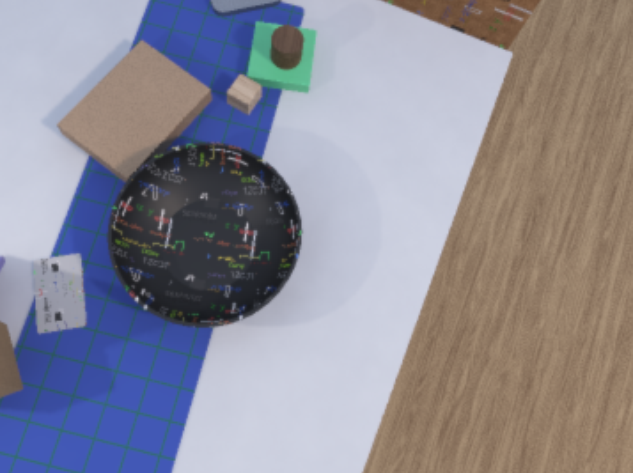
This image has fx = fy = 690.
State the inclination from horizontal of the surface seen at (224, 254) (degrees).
0 deg

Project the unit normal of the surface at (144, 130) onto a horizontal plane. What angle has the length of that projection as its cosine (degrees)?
90 deg

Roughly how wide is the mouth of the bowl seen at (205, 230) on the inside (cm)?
21 centimeters

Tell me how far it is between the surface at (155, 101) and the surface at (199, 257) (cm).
20 centimeters

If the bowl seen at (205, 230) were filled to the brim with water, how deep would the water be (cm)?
6 centimeters

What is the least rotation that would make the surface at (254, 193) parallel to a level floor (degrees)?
38 deg

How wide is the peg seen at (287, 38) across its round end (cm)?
4 centimeters

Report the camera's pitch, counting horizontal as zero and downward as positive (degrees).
73 deg

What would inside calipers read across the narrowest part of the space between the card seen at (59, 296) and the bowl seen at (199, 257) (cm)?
6 centimeters

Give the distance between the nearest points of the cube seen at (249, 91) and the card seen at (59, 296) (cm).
26 centimeters

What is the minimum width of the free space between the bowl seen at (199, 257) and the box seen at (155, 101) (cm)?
2 centimeters

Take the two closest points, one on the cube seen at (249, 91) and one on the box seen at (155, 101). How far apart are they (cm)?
2 centimeters

